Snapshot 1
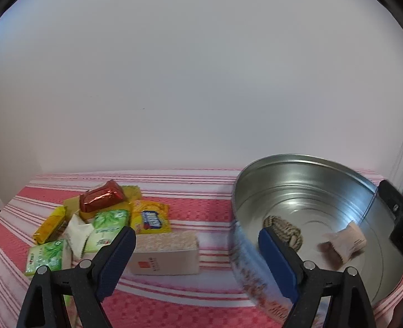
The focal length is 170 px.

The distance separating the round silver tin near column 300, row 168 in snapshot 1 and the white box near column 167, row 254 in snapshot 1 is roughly 238 millimeters.
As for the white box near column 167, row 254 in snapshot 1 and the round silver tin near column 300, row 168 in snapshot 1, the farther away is the round silver tin.
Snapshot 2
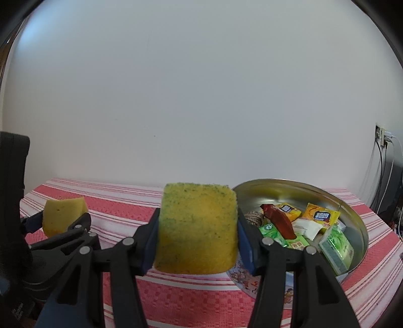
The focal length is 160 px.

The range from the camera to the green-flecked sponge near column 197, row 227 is 101 millimeters.
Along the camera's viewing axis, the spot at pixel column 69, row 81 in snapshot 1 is 285 millimeters out.
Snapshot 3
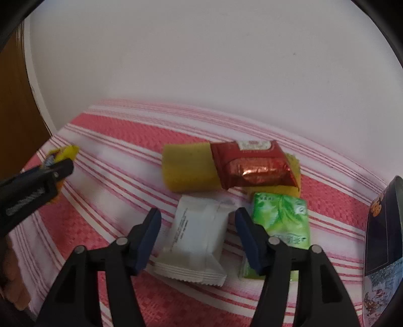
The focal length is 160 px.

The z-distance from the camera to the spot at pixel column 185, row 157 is 137 millimeters.
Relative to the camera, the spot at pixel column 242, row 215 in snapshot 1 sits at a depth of 219 millimeters.
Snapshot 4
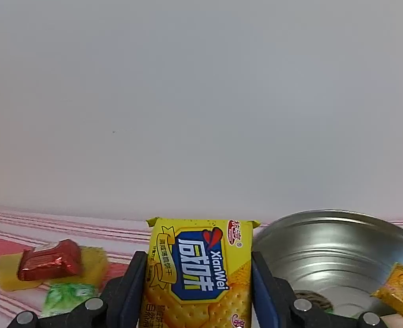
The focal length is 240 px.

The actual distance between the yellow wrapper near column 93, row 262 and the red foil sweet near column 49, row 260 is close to 47 millimeters.
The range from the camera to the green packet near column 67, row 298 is 171 millimeters.
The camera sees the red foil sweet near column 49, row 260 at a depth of 192 millimeters.
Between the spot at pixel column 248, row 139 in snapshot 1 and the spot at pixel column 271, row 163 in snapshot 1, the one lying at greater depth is the spot at pixel column 248, row 139 in snapshot 1.
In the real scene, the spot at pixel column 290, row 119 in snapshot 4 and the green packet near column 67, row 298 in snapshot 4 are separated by 337 millimeters, point to point.
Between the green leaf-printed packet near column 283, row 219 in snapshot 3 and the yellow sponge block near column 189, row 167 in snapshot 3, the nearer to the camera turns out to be the green leaf-printed packet.
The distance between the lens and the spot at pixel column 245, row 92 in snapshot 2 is 325 millimeters.
